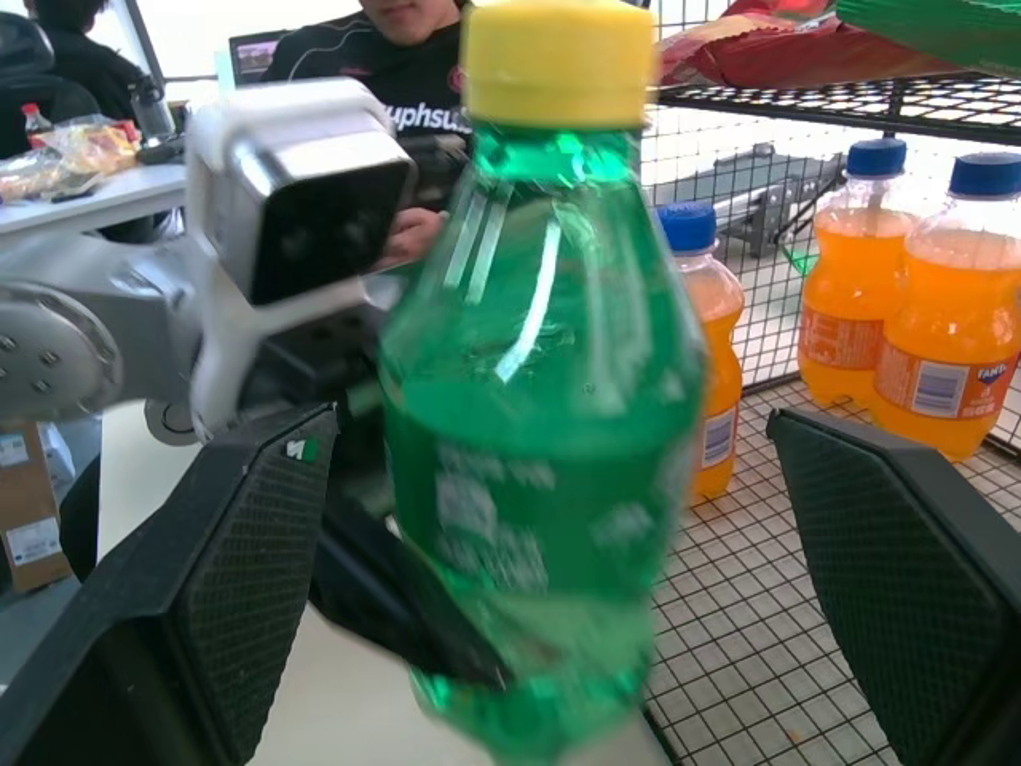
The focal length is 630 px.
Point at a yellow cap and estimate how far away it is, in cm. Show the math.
Pixel: (547, 63)
Edges: (465, 64), (653, 64)
Apparent span = 653 - 465 = 188 px
Actual span ≈ 2.8 cm
Distance from the camera = focal length * actual span / apparent span = 630 * 2.8 / 188 = 9.4 cm
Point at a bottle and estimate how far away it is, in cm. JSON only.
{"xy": [951, 342], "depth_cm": 31.0}
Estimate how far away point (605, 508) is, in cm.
10.5
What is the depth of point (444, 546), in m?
0.115
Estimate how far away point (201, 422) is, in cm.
17.6
